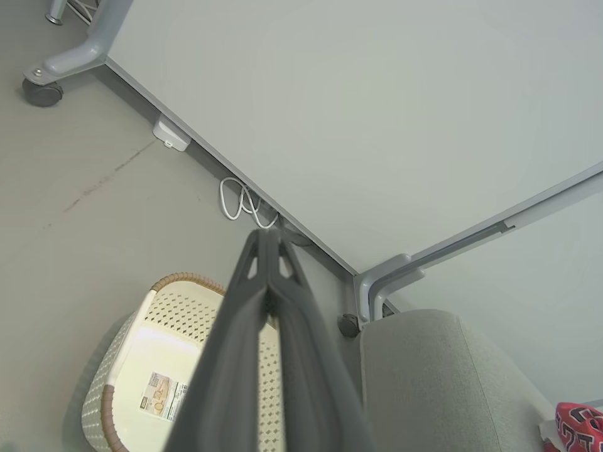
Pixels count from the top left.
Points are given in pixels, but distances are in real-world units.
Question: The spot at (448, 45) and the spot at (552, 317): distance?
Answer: 94.7 centimetres

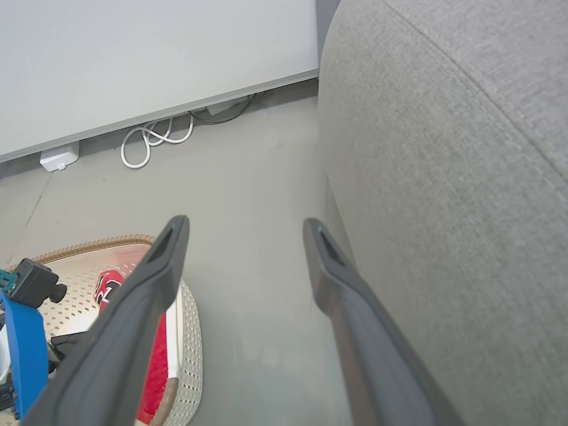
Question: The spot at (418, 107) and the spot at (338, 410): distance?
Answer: 35.3 centimetres

